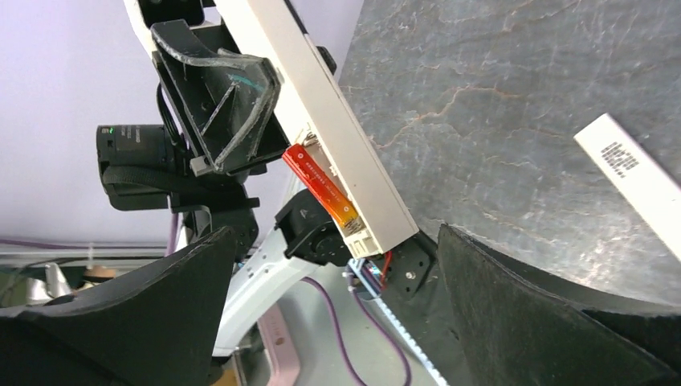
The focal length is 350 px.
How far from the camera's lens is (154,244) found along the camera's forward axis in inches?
26.92

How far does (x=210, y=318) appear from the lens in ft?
0.40

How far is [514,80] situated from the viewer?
34.9 centimetres

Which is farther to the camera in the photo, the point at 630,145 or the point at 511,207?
the point at 511,207

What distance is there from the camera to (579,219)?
0.29 m

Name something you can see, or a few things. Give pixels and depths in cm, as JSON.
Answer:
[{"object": "orange-red battery", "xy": [321, 186], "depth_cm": 15.5}]

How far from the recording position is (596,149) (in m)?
0.28

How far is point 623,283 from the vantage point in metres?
0.26

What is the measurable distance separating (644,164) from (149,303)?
1.072 ft

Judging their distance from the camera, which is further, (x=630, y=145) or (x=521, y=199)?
(x=521, y=199)

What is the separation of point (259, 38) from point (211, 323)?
0.12 m

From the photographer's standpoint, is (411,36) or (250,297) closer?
(250,297)

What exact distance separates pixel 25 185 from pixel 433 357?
650 millimetres

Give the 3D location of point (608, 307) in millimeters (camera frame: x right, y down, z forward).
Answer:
(49, 21, 63)

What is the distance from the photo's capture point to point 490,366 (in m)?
0.10

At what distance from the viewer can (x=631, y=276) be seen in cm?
25.9

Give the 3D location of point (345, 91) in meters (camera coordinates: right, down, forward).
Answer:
(0.012, -0.179, 0.609)

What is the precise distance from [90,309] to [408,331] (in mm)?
421
